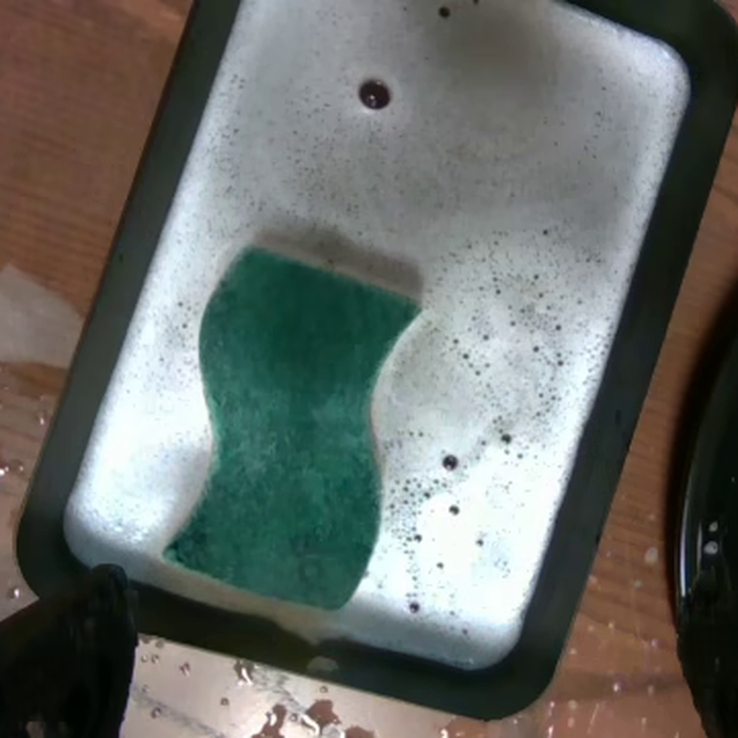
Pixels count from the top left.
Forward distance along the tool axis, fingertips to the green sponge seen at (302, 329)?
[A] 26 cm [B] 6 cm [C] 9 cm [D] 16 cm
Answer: D
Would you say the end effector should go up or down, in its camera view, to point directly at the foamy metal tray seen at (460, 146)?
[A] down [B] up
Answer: B
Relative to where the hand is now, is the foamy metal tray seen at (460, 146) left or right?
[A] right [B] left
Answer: A
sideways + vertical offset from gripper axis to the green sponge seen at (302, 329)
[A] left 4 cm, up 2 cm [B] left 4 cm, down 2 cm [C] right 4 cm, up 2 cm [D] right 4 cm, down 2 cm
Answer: B
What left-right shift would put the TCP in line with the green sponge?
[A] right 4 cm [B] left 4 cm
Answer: B
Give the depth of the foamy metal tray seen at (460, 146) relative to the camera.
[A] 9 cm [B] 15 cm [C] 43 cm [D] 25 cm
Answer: D
